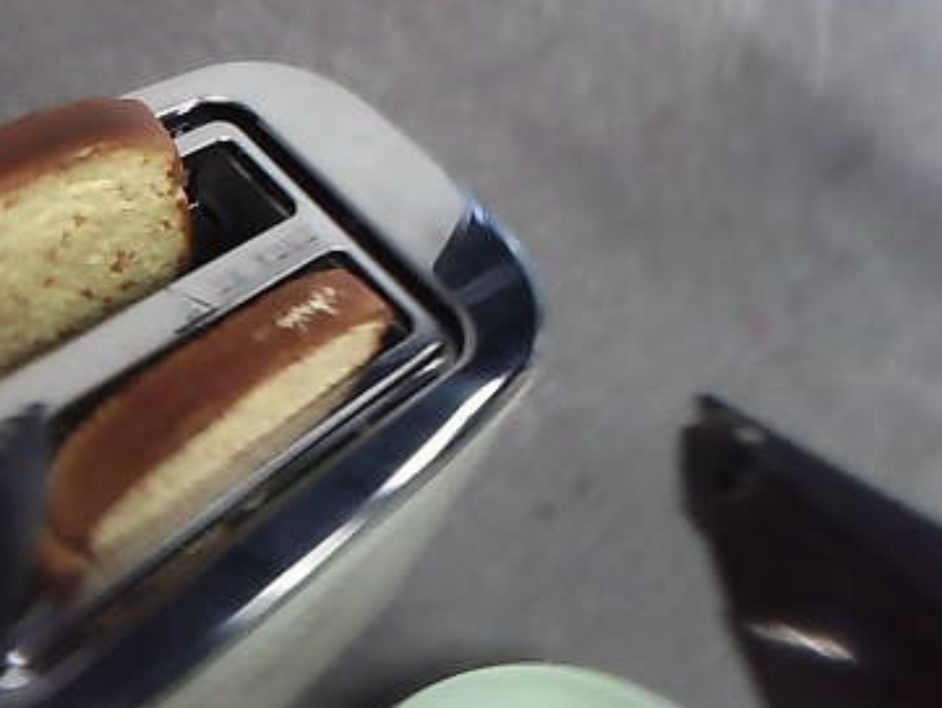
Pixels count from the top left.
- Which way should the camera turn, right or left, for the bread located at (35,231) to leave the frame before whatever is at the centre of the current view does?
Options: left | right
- right
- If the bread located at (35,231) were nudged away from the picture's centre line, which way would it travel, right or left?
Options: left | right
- left
